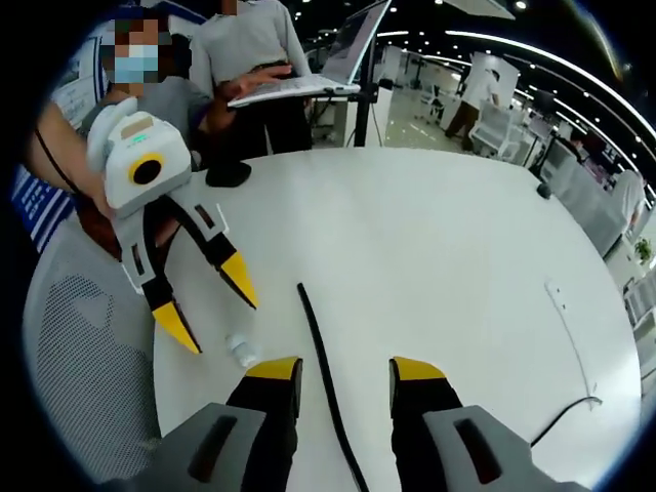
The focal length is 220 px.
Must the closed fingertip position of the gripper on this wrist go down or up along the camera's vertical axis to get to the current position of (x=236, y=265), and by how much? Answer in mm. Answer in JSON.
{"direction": "up", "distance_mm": 52}

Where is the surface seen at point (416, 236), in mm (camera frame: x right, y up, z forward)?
(112, 26, 291)

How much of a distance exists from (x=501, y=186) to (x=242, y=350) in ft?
2.20

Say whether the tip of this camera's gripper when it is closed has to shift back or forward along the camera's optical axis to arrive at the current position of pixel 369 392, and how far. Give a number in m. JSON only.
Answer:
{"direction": "forward", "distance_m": 0.039}

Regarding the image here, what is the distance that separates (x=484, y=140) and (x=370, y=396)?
8.684ft

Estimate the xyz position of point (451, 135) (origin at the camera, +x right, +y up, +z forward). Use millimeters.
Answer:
(1924, 1994, 2885)

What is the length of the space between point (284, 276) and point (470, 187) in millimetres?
439

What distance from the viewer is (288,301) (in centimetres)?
21.8

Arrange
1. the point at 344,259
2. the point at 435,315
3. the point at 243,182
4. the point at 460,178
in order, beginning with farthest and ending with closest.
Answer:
the point at 460,178, the point at 243,182, the point at 344,259, the point at 435,315

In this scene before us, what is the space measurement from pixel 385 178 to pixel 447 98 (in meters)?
3.94

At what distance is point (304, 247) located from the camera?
0.872ft

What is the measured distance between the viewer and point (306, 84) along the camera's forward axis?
1.219ft

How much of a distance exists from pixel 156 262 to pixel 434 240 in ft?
1.07

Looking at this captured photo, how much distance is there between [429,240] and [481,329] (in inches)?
5.62

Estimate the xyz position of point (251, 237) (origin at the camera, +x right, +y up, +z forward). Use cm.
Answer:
(-11.3, 2.3, 27.2)

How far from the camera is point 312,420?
144 mm

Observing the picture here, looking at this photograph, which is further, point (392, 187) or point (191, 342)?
point (392, 187)

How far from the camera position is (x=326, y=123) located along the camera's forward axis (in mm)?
2244

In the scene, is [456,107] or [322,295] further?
[456,107]

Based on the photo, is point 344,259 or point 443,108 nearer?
point 344,259

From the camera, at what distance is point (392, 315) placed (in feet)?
0.70

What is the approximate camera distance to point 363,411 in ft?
0.50

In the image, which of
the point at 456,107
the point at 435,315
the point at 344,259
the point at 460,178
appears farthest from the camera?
the point at 456,107

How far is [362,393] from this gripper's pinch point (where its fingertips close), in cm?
7.4

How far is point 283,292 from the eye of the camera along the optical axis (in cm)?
22.5

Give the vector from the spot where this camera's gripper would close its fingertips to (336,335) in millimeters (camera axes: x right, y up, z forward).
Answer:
(-4, -16, 73)

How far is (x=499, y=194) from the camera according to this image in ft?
1.36
